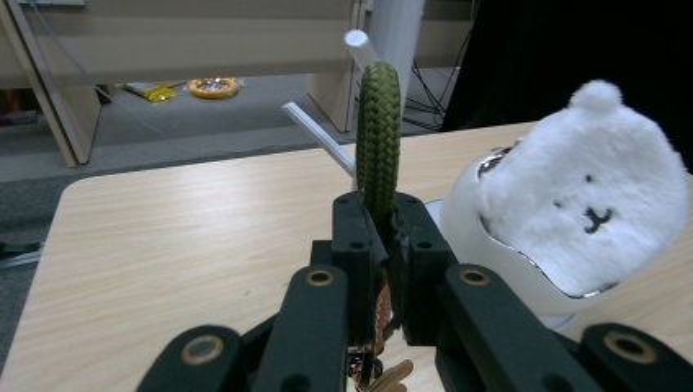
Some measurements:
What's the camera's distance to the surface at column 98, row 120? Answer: Maybe 1.75 m.
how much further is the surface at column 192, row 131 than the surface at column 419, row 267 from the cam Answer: The gap is 1.69 m.
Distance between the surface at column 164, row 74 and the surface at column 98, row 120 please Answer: Looks like 0.64 m.
